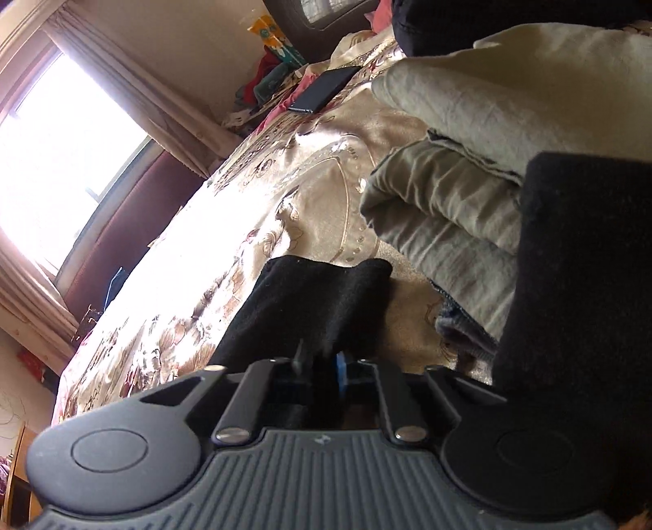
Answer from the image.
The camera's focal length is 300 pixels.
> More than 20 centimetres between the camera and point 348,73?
yes
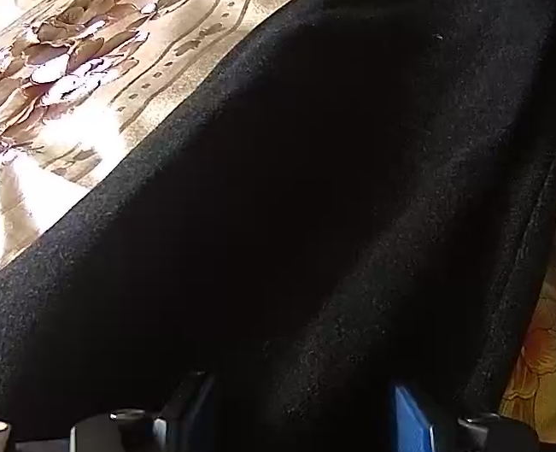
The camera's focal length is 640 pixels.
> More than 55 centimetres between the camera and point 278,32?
no
